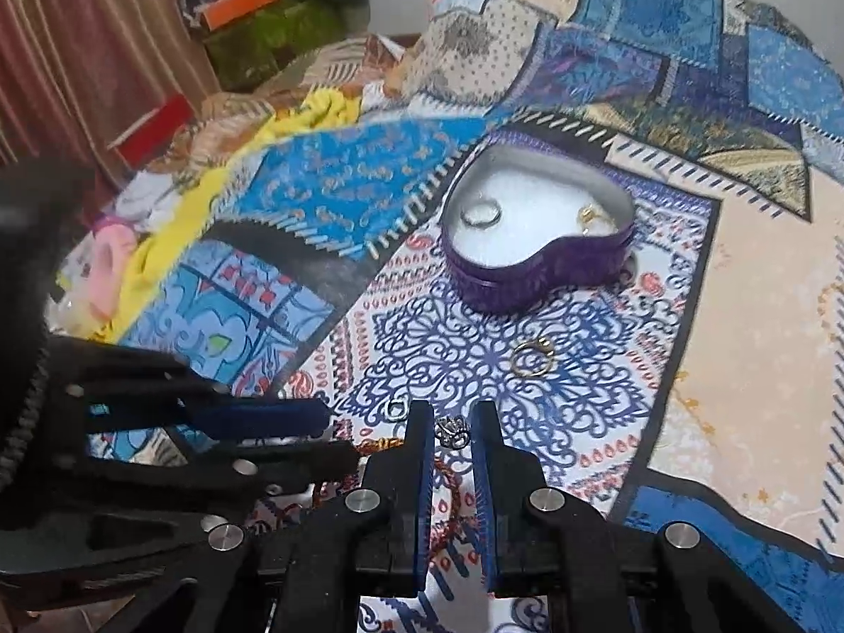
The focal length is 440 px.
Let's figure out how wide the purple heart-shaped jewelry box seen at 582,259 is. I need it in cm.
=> 9.4 centimeters.
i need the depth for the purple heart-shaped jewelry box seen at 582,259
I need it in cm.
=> 20.3 centimeters.
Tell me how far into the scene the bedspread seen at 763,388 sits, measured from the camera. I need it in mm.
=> 166 millimeters.
